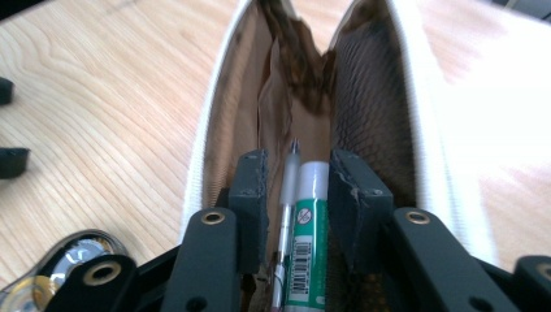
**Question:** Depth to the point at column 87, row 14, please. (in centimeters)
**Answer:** 30.5 cm

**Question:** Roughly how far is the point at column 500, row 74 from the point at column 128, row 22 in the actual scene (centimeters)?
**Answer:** 36.4 cm

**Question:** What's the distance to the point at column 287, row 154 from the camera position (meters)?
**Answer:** 0.194 m

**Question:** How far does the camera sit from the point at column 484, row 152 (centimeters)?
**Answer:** 20.7 cm

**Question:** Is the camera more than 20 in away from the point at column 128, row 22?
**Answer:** nope

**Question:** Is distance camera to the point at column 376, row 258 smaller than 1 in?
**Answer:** nope

